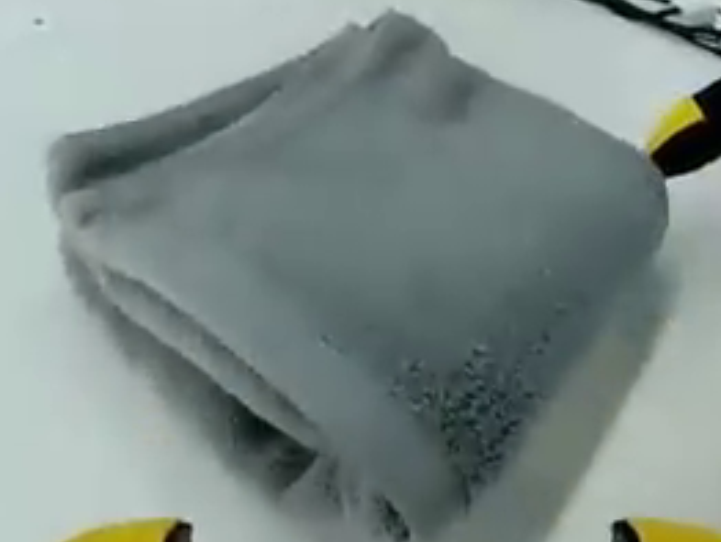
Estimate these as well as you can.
Input: How far off is the point at 400,433 from the point at 152,372 (inches)?
Output: 3.6
Input: What is the distance between the point at 320,56 and the point at 317,122, measured point to point (inches)?
Output: 2.0
Input: what is distance between the point at 535,493 and the point at 290,444
Give it in inches.
Output: 2.9
Input: Which is further off, the point at 290,444 or the point at 400,433?
Output: point at 290,444
Input: Report the depth value at the point at 152,372. Give it in inches.
Output: 7.0
Input: camera to the point at 317,122 distance pls
Give it in inches.
Output: 8.5
Input: From the camera, how far is the point at 535,493 (inches)?
Output: 6.2
Input: What distance is the point at 320,56 from the camera at (inches)?
Output: 9.8
